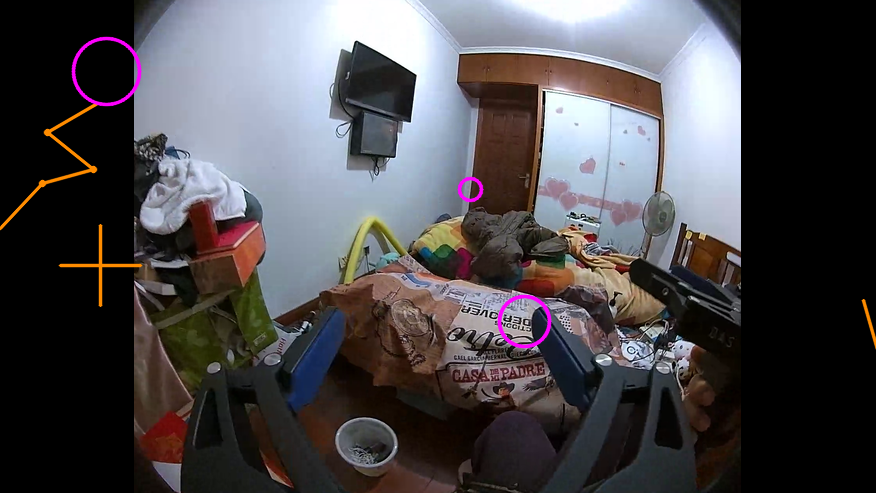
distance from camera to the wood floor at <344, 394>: 2.7 feet
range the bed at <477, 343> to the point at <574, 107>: 8.6 feet
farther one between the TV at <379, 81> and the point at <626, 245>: The point at <626, 245>
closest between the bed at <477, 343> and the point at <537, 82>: The bed at <477, 343>
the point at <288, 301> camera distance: 3.8 feet
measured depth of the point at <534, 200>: 8.0 feet
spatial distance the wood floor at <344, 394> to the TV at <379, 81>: 5.8 feet
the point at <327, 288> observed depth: 4.8 feet
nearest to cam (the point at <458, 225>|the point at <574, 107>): The point at <458, 225>
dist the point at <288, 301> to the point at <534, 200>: 8.1 feet
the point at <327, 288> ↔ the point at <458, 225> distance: 3.1 feet
